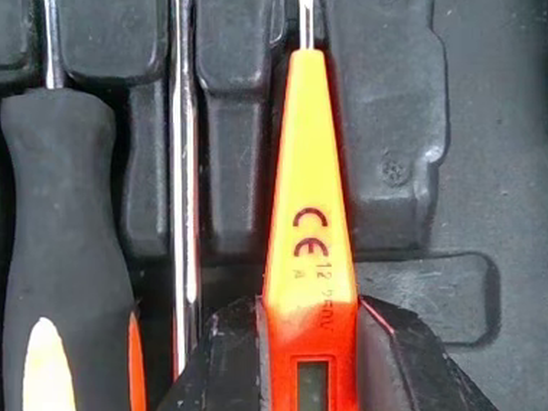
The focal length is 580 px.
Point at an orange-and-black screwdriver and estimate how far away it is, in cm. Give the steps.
Position in the image: (309, 297)
Edges: (266, 278), (354, 276)
Apparent span = sqrt((354 - 266)^2 + (278 - 276)^2) = 88 px
Real span ≈ 1.4 cm
Distance from the camera = focal length * real span / apparent span = 580 * 1.4 / 88 = 9.2 cm
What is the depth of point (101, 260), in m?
0.10
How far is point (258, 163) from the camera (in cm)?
10.1
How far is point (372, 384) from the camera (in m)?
0.08
